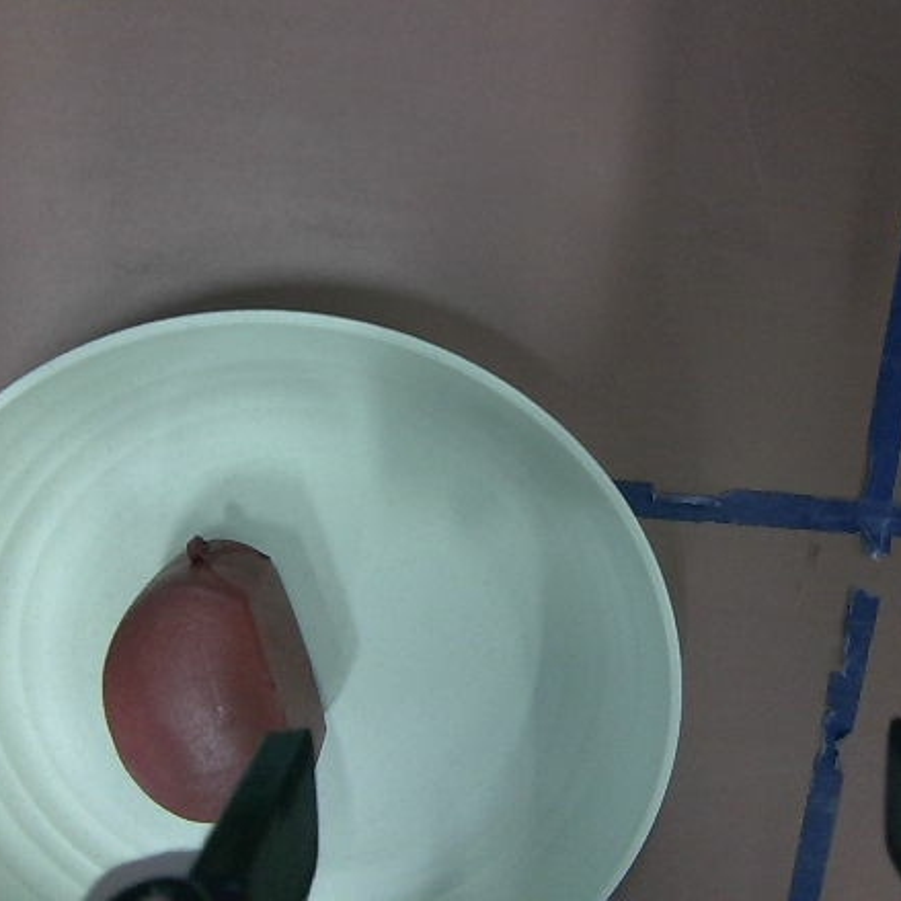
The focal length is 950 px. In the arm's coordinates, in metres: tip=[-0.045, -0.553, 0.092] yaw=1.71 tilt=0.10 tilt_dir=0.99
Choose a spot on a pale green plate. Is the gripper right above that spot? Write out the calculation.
Pale green plate: pixel (471, 577)
Spot straight below the gripper: (544, 570)
Gap right in the image ≈ -0.019 m
Gap up in the image ≈ -0.003 m
Image right, in the arm's axes = (cos(yaw), sin(yaw)) = (cos(1.71), sin(1.71)) = (-0.139, 0.990)
Image up, in the arm's axes = (-sin(yaw), cos(yaw)) = (-0.990, -0.139)
Move = gap right × image right + gap up × image up = -0.019 × (-0.139, 0.990) + (-0.003) × (-0.990, -0.139) = (0.006, -0.018) m
Goal = tip + move = (-0.045, -0.553) + (0.006, -0.018) = (-0.039, -0.571) m
Length of the move = √(0.006² + (-0.018)²) = 0.019 m
Lined up (within 0.02 m)? 0.019 < 0.02, so yes
